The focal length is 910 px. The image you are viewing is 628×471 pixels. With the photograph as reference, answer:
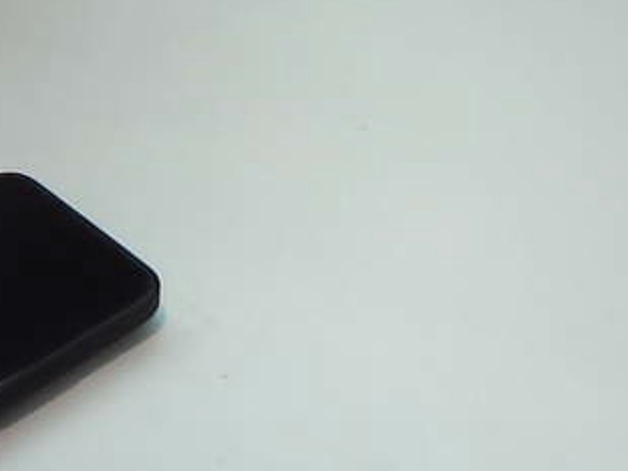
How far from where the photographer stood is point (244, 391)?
26.7 centimetres

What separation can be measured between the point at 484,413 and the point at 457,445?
1.5 cm

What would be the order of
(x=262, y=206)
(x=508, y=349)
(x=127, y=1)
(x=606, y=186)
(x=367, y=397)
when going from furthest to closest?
(x=127, y=1) → (x=606, y=186) → (x=262, y=206) → (x=508, y=349) → (x=367, y=397)

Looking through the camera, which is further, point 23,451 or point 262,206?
point 262,206

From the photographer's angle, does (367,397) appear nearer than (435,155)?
Yes

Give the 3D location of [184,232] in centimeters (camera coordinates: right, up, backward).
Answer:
(-4.3, 0.1, -31.6)

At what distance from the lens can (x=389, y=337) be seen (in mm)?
289

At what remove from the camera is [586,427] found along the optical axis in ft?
0.884

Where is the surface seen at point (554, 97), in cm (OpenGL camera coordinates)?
(11.2, 6.5, -41.7)

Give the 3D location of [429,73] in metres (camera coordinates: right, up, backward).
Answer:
(0.053, 0.075, -0.418)

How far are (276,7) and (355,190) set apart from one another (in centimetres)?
14.4

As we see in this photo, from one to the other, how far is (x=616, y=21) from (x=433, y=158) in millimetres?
193

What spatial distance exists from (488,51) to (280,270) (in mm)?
197

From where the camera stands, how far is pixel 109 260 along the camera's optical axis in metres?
0.285

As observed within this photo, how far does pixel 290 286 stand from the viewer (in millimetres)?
301

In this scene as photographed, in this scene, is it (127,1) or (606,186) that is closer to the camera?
(606,186)

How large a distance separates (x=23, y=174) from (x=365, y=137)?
0.428 ft

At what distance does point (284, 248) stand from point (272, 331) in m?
0.039

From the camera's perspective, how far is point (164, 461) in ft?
0.809

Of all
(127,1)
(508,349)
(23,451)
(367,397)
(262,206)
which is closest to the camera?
(23,451)

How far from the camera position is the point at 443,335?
292 millimetres

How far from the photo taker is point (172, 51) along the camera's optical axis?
403mm

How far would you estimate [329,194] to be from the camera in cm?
34.1
